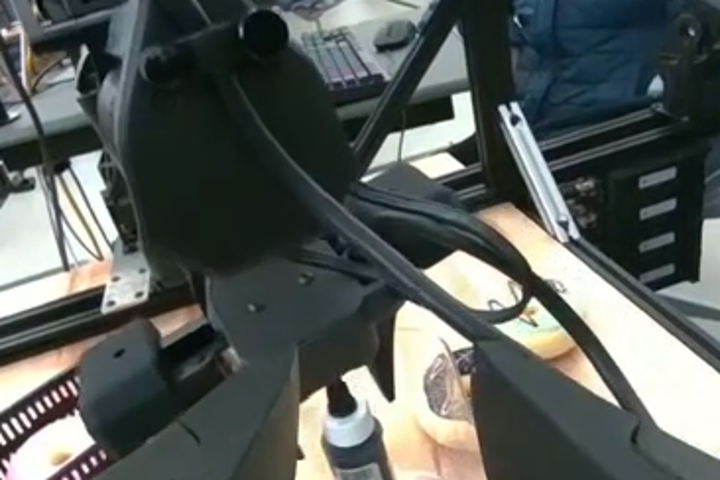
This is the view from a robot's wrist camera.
(1) If the aim is to nudge the donut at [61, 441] so it ends up nearer the white cap at [347, 431], should the gripper contact the donut on its left or right side from the camera's perspective?
Solution: left
(2) Of right or left, which half of the picture lacks the donut?
Solution: right
(3) If the gripper traveled in a straight line from the camera to each object, which trip would be shorter, the donut or the white cap at [347, 431]?
Solution: the white cap
(4) If this scene were split into depth-ordered layers for compositing, would the layer for the donut sit above the layer for the white cap at [347, 431]?
Solution: no
